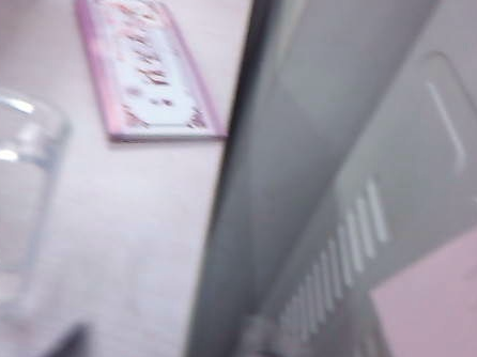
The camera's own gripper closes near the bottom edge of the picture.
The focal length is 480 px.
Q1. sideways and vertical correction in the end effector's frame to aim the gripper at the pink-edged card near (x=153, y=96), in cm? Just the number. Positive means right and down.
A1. -2.5, 2.1

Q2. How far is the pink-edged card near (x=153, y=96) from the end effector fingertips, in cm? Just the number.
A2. 17.4

